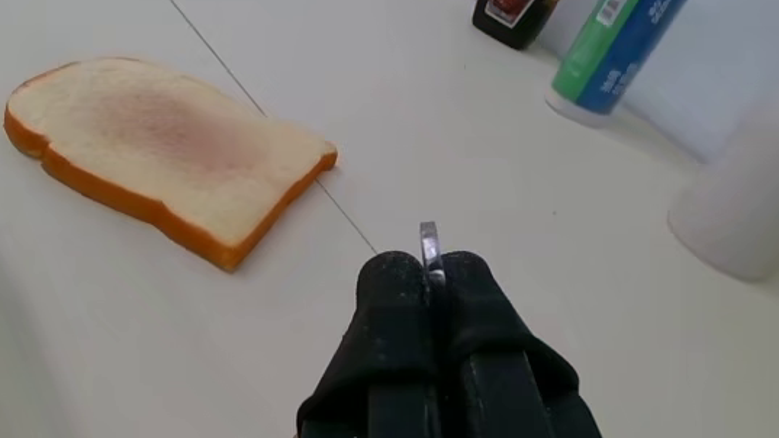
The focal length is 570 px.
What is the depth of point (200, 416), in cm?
18.7
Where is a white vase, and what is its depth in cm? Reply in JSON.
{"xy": [763, 183], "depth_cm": 34.7}
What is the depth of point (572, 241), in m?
0.347
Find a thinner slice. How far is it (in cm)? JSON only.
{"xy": [161, 154], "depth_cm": 26.6}
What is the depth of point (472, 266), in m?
0.091
